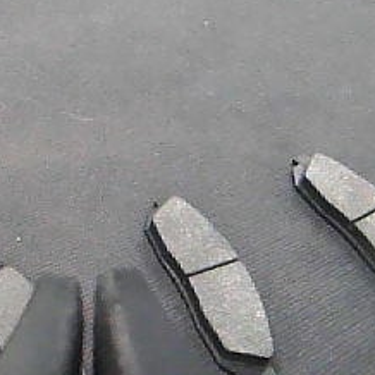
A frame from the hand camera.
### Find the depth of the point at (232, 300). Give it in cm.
About 42.8 cm

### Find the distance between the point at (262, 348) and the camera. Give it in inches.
About 16.3 in

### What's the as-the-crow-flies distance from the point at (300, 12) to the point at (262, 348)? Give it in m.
About 0.301 m

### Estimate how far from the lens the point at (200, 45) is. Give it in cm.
About 57.8 cm

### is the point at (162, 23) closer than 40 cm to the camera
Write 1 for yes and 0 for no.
0

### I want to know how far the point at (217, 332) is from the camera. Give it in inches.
About 16.3 in

